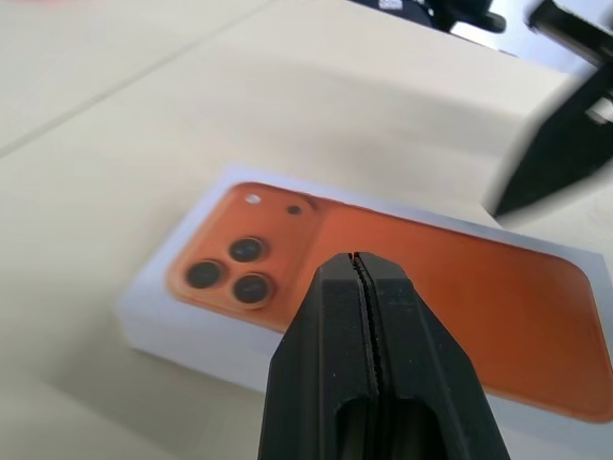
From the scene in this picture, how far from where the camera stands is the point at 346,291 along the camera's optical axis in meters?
0.074

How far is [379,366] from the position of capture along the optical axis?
0.061 m

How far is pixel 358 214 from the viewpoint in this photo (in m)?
0.171

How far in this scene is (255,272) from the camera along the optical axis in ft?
0.485

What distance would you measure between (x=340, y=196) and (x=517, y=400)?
0.098m

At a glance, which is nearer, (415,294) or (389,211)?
(415,294)

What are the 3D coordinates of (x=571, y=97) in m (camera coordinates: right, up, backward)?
(0.103, 0.052, -0.159)

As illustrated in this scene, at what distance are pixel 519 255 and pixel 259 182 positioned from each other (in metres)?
0.108

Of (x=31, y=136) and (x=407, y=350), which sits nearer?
(x=407, y=350)

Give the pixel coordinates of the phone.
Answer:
(443,301)

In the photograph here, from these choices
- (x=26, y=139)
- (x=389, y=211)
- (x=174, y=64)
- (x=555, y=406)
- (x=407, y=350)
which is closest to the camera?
(x=407, y=350)

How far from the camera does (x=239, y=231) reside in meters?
0.161

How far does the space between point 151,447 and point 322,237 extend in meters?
0.093

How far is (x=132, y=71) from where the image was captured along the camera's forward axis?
1.045 feet

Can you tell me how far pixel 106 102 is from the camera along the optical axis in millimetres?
284

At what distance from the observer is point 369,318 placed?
0.070 metres

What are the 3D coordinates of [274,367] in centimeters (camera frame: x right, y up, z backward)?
(-0.5, -2.1, -6.6)

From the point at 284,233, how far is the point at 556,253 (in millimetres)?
108
